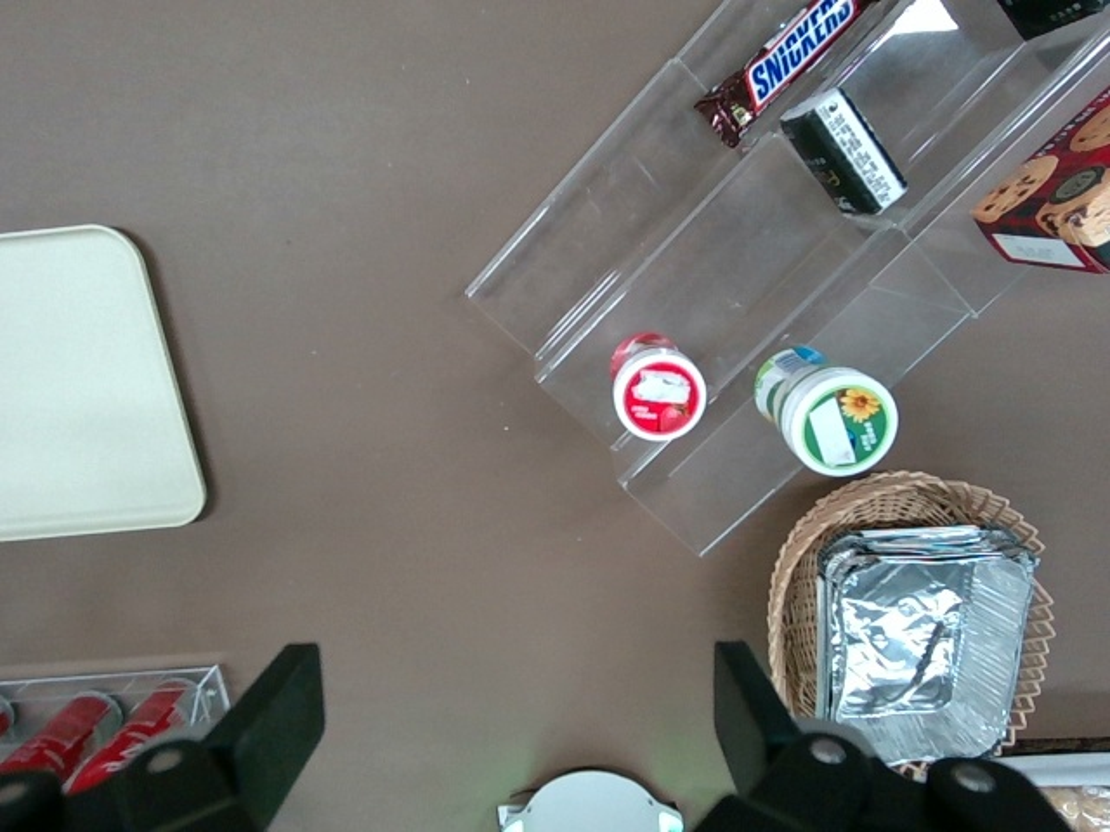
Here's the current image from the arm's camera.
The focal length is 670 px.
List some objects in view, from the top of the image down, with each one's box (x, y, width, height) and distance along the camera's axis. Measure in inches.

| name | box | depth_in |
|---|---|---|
| clear acrylic display stand | [467, 0, 643, 553] | 18.6 |
| snickers chocolate bar | [695, 0, 179, 147] | 18.4 |
| red cookie box | [971, 88, 139, 186] | 12.7 |
| white plastic tray | [0, 225, 205, 316] | 23.2 |
| white tub with red lid | [610, 333, 98, 109] | 15.5 |
| white tub with sunflower | [754, 347, 144, 130] | 13.2 |
| wicker basket | [768, 471, 286, 274] | 22.6 |
| silver foil package | [817, 527, 220, 237] | 22.6 |
| clear acrylic display stand | [0, 666, 229, 93] | 26.4 |
| red soda can | [0, 692, 121, 90] | 24.8 |

